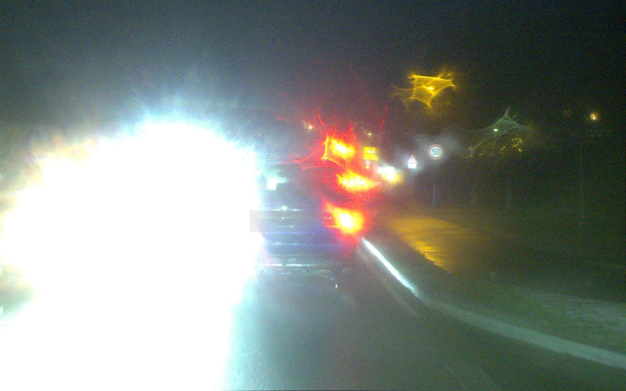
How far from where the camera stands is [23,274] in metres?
14.3

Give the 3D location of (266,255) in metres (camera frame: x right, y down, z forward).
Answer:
(-0.52, 0.74, 12.96)

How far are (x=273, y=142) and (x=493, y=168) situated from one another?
32535mm

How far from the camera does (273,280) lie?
1300 cm

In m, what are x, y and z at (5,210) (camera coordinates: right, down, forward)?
(-3.86, 0.24, 14.13)

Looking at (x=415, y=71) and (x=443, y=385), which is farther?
(x=415, y=71)

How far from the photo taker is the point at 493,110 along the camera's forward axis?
146 feet

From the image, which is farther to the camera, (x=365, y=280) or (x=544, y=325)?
(x=365, y=280)

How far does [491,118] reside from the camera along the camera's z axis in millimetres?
44531

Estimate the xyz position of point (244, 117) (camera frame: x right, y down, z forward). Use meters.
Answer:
(-0.77, -0.85, 12.92)

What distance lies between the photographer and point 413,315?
40.7 ft

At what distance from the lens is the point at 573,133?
29.8 m

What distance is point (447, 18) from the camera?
44382 millimetres

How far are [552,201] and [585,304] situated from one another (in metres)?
33.9

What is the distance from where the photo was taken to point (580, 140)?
2969 cm

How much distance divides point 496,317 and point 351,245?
2.09m

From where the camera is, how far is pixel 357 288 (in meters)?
13.0

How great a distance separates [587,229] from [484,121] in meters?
15.3

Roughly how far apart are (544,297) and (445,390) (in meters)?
4.83

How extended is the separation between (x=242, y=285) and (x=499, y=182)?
107 ft

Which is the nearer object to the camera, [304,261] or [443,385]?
[443,385]

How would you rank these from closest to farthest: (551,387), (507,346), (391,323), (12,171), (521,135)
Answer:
(551,387) < (507,346) < (391,323) < (12,171) < (521,135)

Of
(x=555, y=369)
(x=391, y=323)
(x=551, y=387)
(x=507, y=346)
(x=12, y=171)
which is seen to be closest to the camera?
(x=551, y=387)
